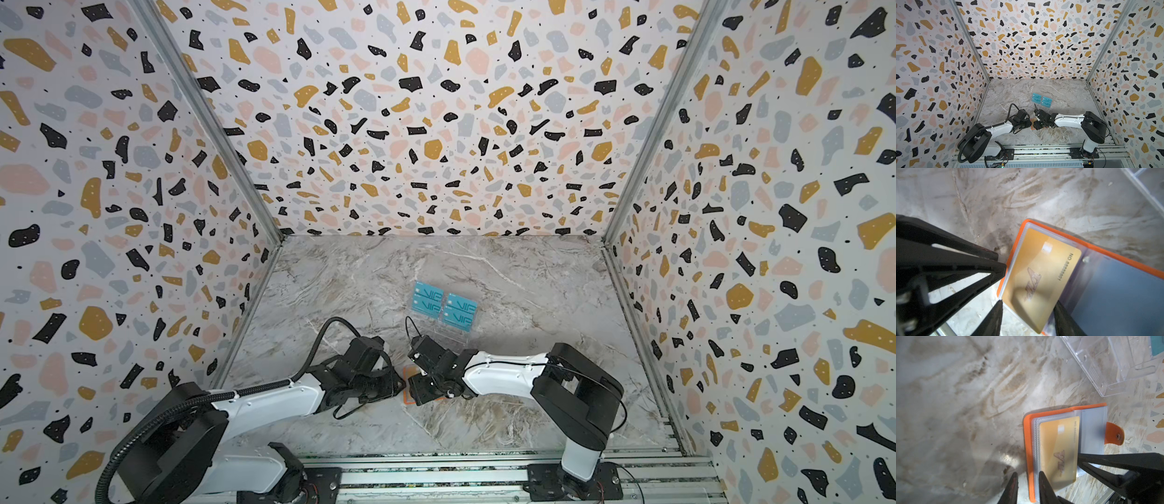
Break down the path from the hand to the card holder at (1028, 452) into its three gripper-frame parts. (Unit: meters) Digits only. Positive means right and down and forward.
0.001, -0.019, 0.014
